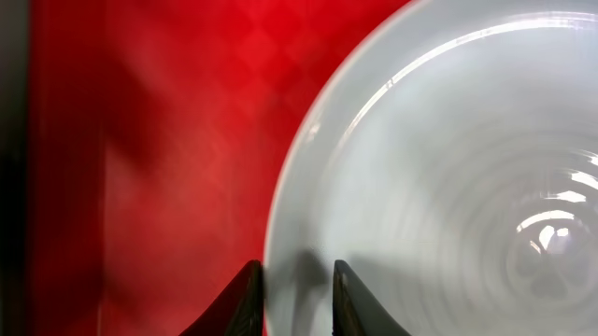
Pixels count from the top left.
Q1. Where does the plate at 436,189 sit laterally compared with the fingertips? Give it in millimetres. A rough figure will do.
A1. Right 47 mm.

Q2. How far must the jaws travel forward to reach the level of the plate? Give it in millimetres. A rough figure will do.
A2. About 18 mm.

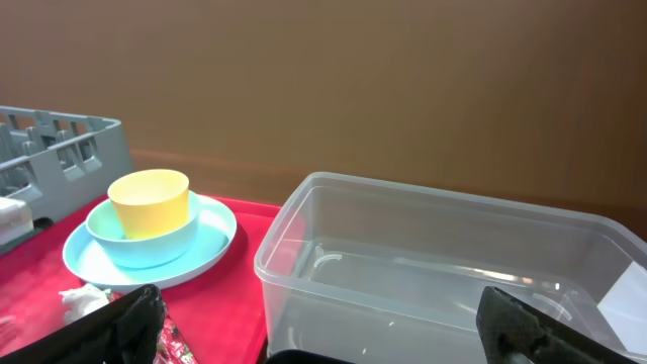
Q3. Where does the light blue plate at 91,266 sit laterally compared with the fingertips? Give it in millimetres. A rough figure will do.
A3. Left 246 mm.

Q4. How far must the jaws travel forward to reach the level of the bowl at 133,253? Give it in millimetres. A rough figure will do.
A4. About 192 mm.

